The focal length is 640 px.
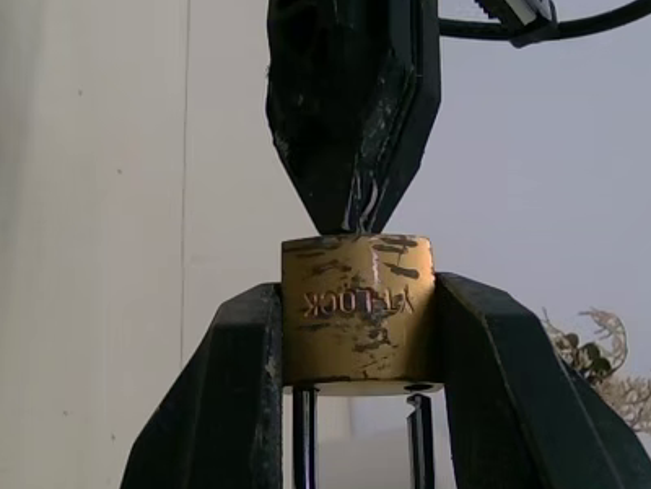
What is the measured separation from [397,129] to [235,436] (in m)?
0.065

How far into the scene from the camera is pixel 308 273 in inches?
3.80

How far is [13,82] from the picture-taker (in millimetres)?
241

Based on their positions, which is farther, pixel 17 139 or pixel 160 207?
pixel 160 207

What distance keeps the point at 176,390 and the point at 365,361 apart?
0.030 metres

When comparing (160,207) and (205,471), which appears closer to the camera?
(205,471)

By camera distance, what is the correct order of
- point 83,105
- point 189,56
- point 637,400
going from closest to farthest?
point 83,105, point 189,56, point 637,400

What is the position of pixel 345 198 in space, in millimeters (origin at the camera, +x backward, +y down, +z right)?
(-108, -8, 3)

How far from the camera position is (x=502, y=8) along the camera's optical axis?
15.5 cm

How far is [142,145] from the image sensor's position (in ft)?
1.068

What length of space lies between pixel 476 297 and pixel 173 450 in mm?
45

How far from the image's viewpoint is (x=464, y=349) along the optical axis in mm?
85

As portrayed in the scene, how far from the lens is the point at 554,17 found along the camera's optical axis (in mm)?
161

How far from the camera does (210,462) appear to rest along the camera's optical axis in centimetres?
6.2

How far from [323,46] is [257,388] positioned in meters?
0.064

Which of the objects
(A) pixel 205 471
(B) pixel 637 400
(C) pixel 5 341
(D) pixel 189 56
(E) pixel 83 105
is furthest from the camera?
(B) pixel 637 400

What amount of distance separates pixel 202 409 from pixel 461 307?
0.038 m

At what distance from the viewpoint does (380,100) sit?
0.108 metres

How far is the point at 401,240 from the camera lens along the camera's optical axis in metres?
0.098

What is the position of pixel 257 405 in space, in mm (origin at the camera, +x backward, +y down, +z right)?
(-68, 17, -7)

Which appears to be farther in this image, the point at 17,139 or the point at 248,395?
the point at 17,139

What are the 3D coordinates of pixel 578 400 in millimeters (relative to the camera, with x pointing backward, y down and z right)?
(-69, 16, 26)

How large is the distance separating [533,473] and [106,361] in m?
0.226
